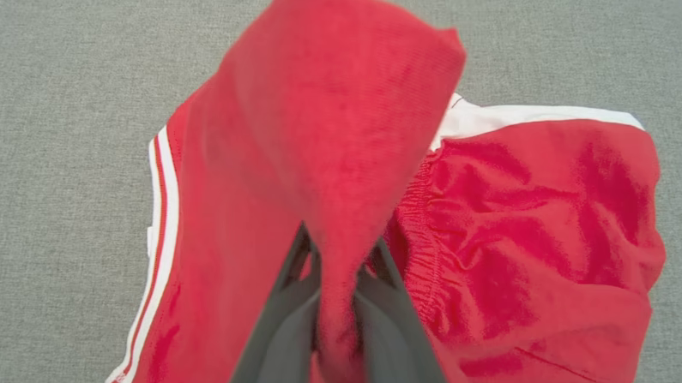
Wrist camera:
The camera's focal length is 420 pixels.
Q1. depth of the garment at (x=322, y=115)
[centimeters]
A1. I'd estimate 8.6 centimeters.

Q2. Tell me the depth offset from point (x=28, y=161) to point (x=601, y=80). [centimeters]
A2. 4.7 centimeters behind.

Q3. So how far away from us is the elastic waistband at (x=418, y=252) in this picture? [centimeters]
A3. Roughly 20.7 centimeters.

